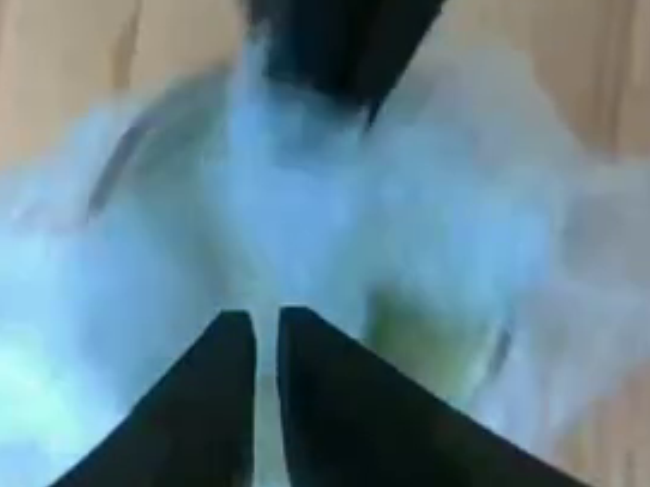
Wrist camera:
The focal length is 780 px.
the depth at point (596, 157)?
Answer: 28.1 cm.
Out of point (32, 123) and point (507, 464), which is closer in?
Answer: Point (507, 464).
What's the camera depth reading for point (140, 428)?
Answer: 6.8 cm.
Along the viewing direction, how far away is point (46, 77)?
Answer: 23.8 cm.
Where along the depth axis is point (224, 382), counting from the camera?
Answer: 8.0 cm.
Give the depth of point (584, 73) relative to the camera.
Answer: 28.1 cm.
